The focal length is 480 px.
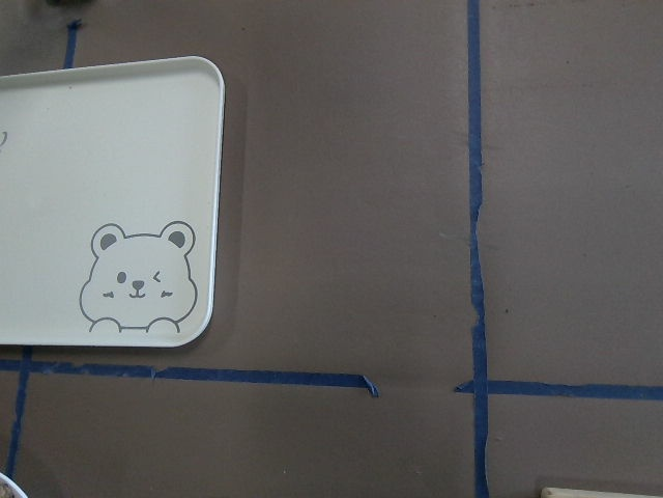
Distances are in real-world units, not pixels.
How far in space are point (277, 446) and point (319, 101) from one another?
0.979ft

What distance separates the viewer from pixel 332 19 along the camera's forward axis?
45.2 cm

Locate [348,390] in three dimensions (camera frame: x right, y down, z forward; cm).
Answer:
(1.3, 11.4, 38.0)

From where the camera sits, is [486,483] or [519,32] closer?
[486,483]

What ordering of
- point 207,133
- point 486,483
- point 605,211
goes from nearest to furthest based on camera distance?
1. point 486,483
2. point 605,211
3. point 207,133

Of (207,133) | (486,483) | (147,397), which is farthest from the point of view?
(207,133)

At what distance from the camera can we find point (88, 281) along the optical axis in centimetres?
43.7

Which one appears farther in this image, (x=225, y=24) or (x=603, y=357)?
(x=225, y=24)

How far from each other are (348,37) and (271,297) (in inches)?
9.79

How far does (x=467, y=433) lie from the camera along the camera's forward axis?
0.36m

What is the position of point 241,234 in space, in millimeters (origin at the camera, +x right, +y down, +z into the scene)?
(-80, -11, 422)

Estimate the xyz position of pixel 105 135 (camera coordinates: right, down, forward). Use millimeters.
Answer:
(-222, -109, 467)

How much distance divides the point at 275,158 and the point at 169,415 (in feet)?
0.78

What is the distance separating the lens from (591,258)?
37.0 centimetres

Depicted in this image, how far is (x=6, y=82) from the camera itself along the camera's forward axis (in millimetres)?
493

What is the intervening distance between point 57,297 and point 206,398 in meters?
0.17

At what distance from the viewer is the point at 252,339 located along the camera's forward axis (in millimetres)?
402

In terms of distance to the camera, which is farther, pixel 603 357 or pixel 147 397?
pixel 147 397

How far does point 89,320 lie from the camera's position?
1.407 feet

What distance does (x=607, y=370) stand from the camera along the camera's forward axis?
0.35m

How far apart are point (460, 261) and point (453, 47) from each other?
193 millimetres

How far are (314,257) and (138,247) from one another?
16.4 cm

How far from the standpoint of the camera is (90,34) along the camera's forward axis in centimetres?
49.5
